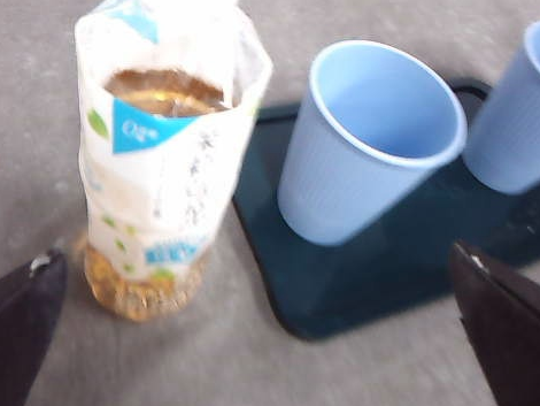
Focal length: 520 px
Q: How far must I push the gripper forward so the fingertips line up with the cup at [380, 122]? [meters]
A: Around 0.194 meters.
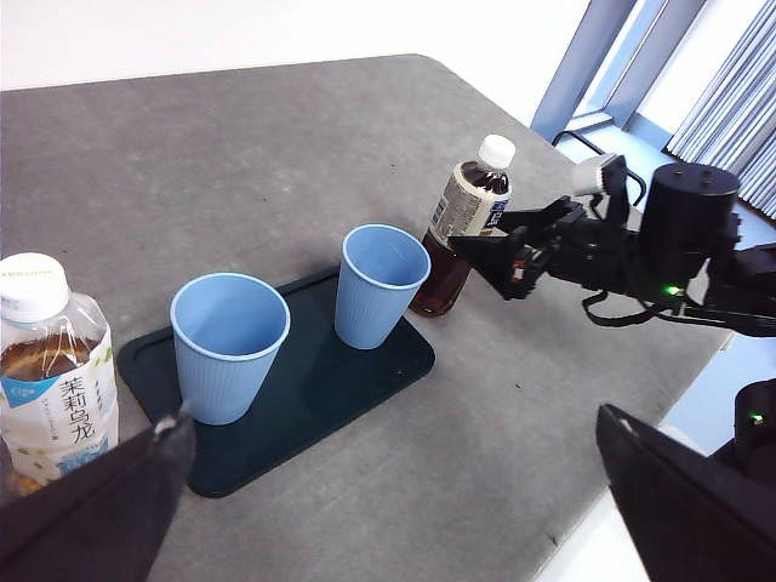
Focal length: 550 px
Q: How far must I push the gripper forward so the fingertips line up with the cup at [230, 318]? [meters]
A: Around 0.306 meters.
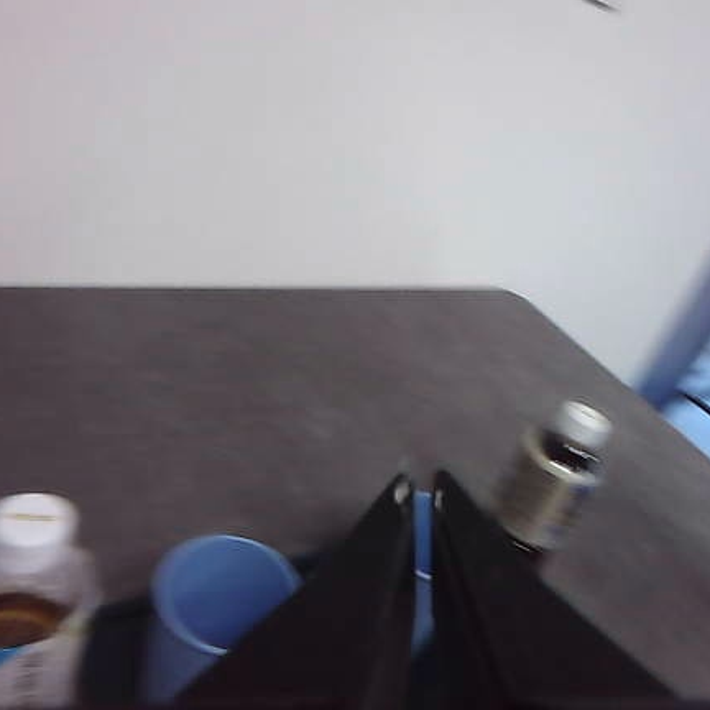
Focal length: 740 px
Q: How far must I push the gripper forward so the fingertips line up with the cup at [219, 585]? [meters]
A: Around 0.281 meters.
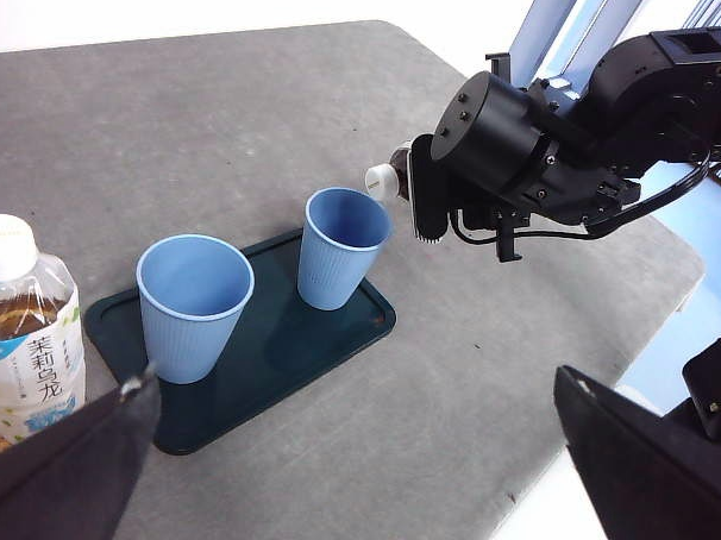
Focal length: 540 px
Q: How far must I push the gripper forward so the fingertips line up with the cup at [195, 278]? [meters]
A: Around 0.307 meters.
